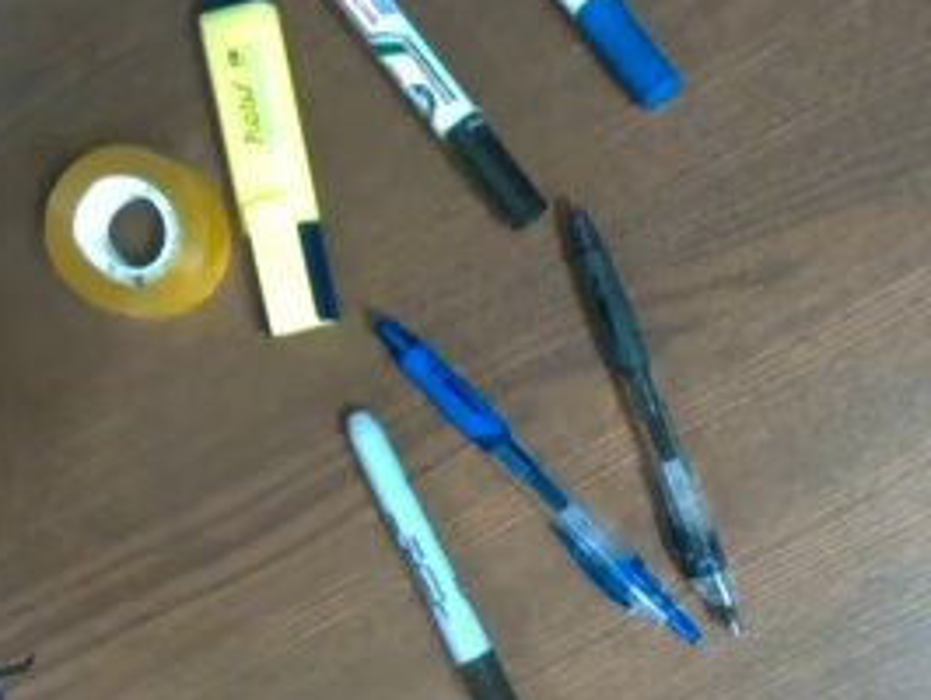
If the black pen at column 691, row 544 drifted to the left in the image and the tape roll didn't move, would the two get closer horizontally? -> yes
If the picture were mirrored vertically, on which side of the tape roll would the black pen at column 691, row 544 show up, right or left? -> right
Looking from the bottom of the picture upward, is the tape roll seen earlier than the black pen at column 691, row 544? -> no
